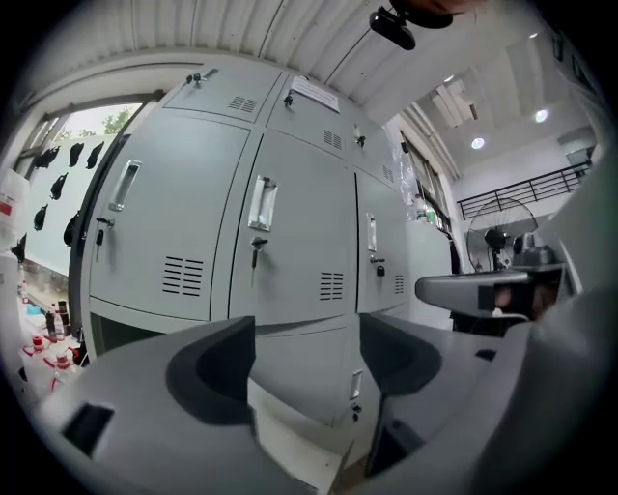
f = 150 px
Prompt: From this vantage point, how far off is the spot at x=183, y=243, in centimeters? Just the number.
Response: 19.9

Prompt: In this picture, how far from the camera is the spot at x=268, y=345, in centimeters? Just the number.
Response: 23.7

Prompt: Estimate the distance from the camera to the spot at x=417, y=223. Use centimeters. Just the number.
Response: 52.4

Prompt: How far is the spot at x=334, y=294 from me, looking through this camera, in centimeters? Just the number.
Response: 31.5

